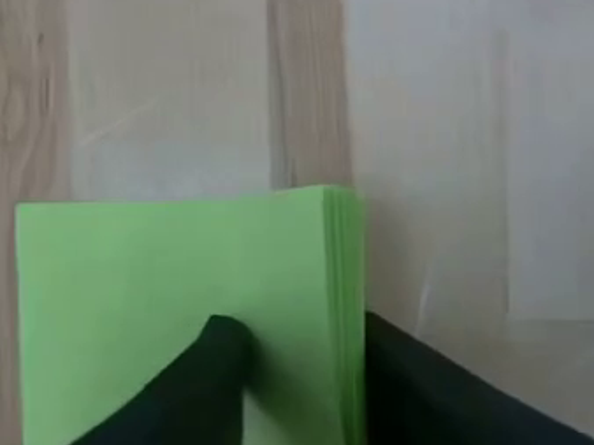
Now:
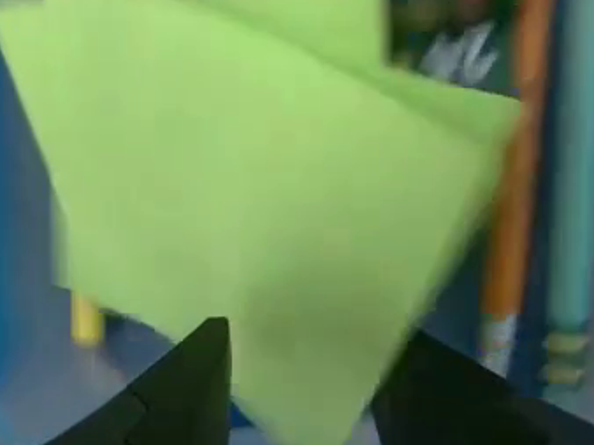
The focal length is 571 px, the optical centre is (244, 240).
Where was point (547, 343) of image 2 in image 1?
out of view
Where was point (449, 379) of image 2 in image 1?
on the gripper
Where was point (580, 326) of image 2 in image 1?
out of view
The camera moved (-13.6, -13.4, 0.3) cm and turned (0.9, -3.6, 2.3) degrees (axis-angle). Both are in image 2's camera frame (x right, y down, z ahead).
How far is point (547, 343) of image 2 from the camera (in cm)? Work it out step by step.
In image 1: out of view, so can't triangulate
Depth by eye ≈ 11.4 cm
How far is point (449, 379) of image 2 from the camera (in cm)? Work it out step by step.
In image 1: it moves with the camera, so can't triangulate
Depth by eye ≈ 7.7 cm
